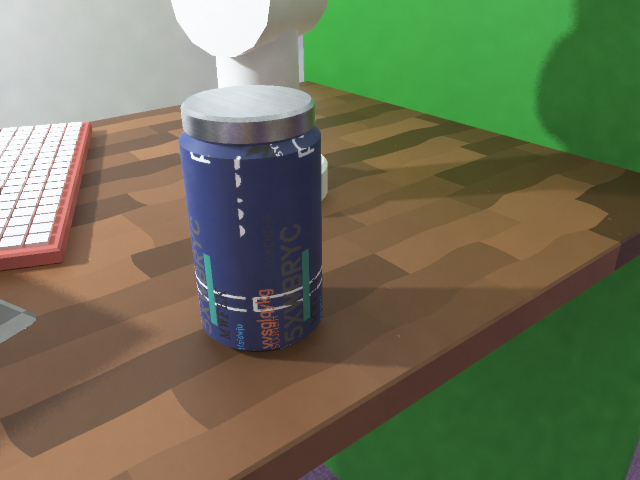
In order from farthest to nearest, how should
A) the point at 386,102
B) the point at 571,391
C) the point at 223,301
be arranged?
1. the point at 386,102
2. the point at 571,391
3. the point at 223,301

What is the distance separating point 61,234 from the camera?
469 mm

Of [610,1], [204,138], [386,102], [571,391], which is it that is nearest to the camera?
[204,138]

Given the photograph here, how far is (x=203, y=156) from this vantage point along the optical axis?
0.975ft

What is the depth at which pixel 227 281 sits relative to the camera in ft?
1.08

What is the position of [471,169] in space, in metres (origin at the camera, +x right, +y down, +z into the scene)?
(0.164, -0.076, 0.627)

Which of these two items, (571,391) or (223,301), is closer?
(223,301)

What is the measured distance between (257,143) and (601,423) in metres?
0.67

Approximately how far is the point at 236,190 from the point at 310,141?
0.05 m

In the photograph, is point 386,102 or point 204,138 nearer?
point 204,138

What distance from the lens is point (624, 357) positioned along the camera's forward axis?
69.4 centimetres

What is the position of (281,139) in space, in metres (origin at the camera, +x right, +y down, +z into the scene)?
(-0.020, -0.051, 0.296)

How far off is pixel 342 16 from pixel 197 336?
67.4 cm

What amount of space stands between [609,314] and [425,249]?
0.35 metres

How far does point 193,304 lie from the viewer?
0.40 meters

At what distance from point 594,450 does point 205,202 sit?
0.69 meters

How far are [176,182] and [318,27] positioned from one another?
0.47m

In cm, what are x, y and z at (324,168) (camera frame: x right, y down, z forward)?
(0.4, -6.7, 54.4)

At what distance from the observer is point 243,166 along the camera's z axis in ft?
0.96

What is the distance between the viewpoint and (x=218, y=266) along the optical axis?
326 millimetres

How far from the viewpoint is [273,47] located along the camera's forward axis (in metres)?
0.48

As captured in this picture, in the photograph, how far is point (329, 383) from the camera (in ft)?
1.09
